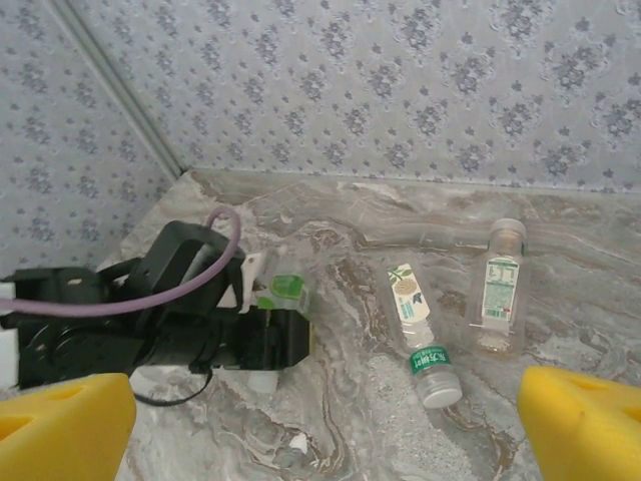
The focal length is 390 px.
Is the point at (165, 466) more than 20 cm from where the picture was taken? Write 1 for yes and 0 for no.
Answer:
1
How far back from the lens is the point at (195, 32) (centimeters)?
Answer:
About 62.2 cm.
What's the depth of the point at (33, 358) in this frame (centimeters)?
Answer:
25.1 cm from the camera.
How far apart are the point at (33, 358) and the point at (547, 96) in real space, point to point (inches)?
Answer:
Around 22.5 in, point to point.
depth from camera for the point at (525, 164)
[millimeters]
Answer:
Its depth is about 552 mm.
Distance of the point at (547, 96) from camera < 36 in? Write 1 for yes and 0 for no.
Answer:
1
